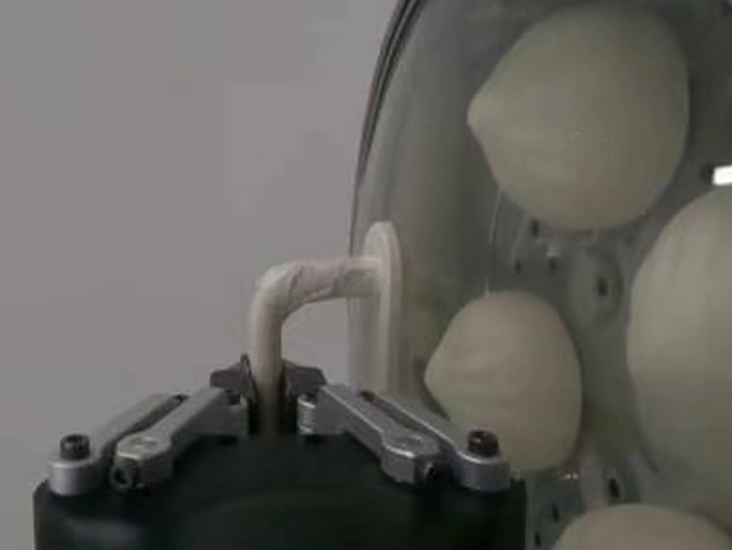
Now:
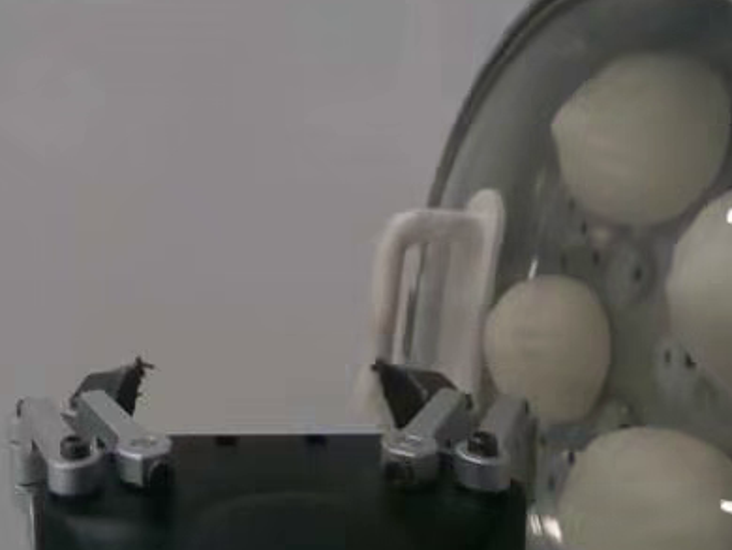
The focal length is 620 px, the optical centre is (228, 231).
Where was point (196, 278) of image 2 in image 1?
[126, 318]
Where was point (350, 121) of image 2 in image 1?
[276, 116]
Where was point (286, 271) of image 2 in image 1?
[226, 295]
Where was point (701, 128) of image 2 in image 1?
[653, 100]
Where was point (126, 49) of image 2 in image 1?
[12, 72]
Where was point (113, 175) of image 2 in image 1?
[17, 216]
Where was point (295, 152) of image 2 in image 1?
[219, 161]
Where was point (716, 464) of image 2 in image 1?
out of view
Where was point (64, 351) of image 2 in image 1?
out of view
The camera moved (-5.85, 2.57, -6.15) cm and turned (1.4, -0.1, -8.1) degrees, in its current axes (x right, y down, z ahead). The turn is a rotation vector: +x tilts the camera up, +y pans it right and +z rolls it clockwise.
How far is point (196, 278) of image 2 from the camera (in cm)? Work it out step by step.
Match in image 1: (126, 318)
Lens distortion: small
Without the rotation = (126, 318) rotated by (-1.4, 0.1, 8.1) degrees = (114, 318)
Disparity in x = 114 − 196 = -82 px
Pixels from centre = 114 − 228 = -114 px
Depth = (focal length × move right − pixels from centre × move ahead) / disparity = (620 × (-5.85) − (-114) × (-6.15)) / (-82) = (-3627 − 701.1) / (-82) = -4328.1 / (-82) = 52.8 cm
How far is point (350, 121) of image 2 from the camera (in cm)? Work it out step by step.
Match in image 1: (276, 116)
Lens distortion: small
Without the rotation = (276, 116) rotated by (-1.4, 0.1, 8.1) degrees = (291, 139)
Disparity in x = 291 − 350 = -59 px
Pixels from centre = 291 − 228 = 63 px
Depth = (focal length × move right − pixels from centre × move ahead) / disparity = (620 × (-5.85) − 63 × (-6.15)) / (-59) = (-3627 − (-387.45)) / (-59) = -3239.55 / (-59) = 54.9 cm
